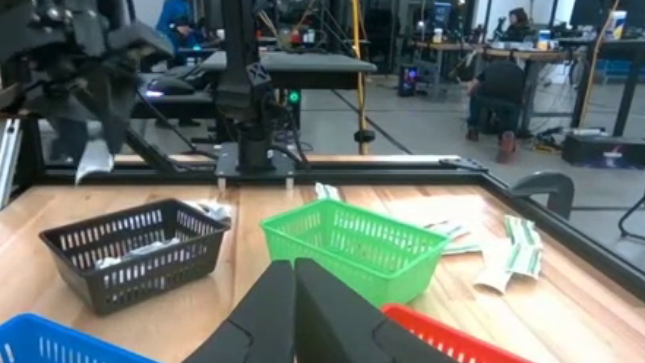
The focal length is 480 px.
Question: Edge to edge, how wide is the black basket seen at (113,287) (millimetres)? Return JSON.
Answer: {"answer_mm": 154}

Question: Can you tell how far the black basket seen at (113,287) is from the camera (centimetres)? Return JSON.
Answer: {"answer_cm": 41.8}

